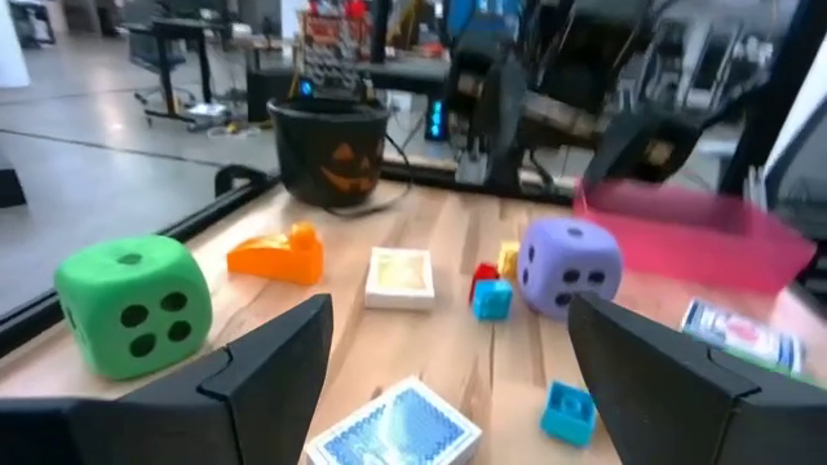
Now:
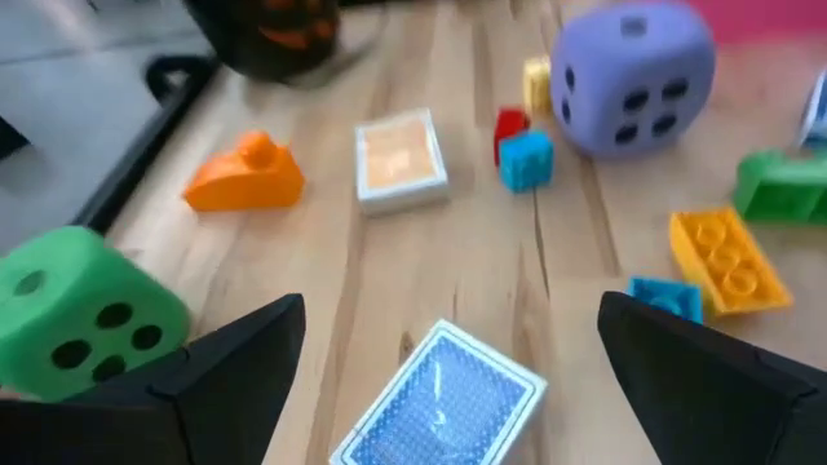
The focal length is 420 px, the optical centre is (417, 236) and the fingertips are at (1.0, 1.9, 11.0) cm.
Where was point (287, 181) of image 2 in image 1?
[315, 266]
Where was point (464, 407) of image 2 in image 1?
[418, 433]
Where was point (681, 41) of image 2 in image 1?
[603, 248]
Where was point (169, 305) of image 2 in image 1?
[206, 314]
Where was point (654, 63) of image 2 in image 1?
[585, 256]
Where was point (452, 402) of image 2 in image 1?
[410, 428]
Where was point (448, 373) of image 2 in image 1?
[410, 409]
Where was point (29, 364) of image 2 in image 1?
[106, 307]
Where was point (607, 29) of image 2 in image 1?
[559, 229]
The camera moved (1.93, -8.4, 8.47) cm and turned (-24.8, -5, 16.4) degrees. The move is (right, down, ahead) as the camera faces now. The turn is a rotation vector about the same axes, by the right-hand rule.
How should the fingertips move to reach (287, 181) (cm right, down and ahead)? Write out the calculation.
Match in image 1: (315, 266)
Lens distortion: small
Corrected for the turn = (315, 266) rotated by (24.8, 5, -16.4) degrees = (335, 105)
Parallax in y = 105 - 181 = -76 px
Pixels from centre = 105 - 236 = -131 px
Depth = (focal length · move down - pixels from centre · move ahead) / parallax = (420 · (-8.4) - (-131) · 8.47) / (-76) = (-3528 - (-1109.57)) / (-76) = -2418.43 / (-76) = 31.8 cm
Right of the camera = (x - centre x) · depth / focal length = (287 - 417) · 31.8 / 420 = -9.8 cm
Down from the camera = (y - centre y) · depth / focal length = (181 - 236) · 31.8 / 420 = -4.2 cm
From the fingertips = (right, down, depth) - fingertips = (-9.8, -4.2, 31.8) - (1.0, 1.9, 11.0) = (-10.8, -6.1, 20.8) cm
Is that point where the fingertips would close? no
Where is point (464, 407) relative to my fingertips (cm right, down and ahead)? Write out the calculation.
Match in image 1: (418, 433)
Lens distortion: small
Corrected for the turn = (418, 433) rotated by (24.8, 5, -16.4) degrees = (479, 229)
Parallax in y = 229 - 407 = -178 px
Pixels from centre = 229 - 236 = -7 px
Depth = (focal length · move down - pixels from centre · move ahead) / parallax = (420 · (-8.4) - (-7) · 8.47) / (-178) = (-3528 - (-59.29)) / (-178) = -3468.71 / (-178) = 19.5 cm
Right of the camera = (x - centre x) · depth / focal length = (464 - 417) · 19.5 / 420 = 2.2 cm
Down from the camera = (y - centre y) · depth / focal length = (407 - 236) · 19.5 / 420 = 7.9 cm
From the fingertips = (right, down, depth) - fingertips = (2.2, 7.9, 19.5) - (1.0, 1.9, 11.0) = (1.2, 6.0, 8.5) cm
Is that point where the fingertips would close? no
